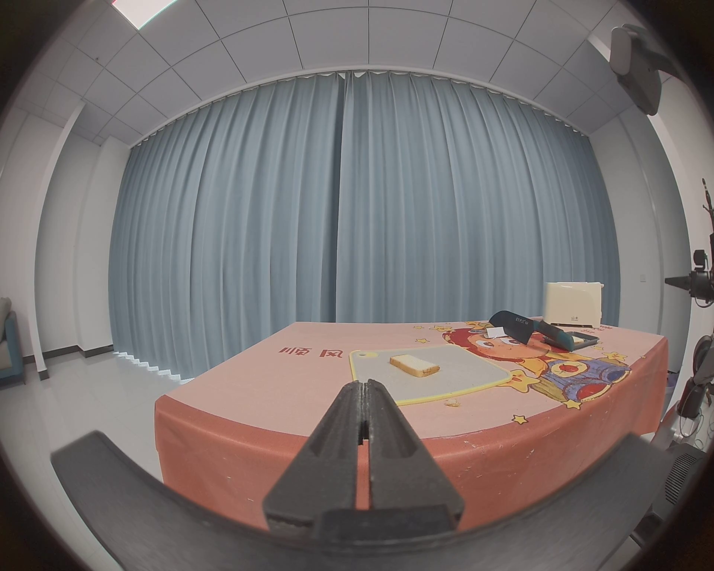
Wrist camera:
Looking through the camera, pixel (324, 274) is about 121 cm away.
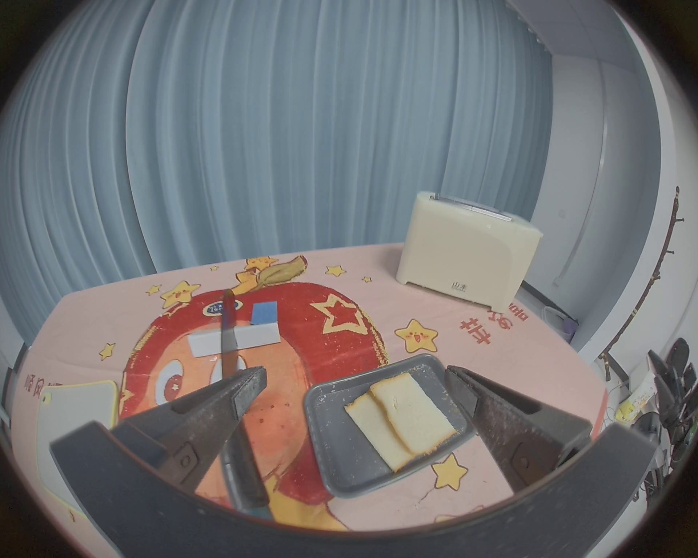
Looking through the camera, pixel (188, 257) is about 75 cm away.
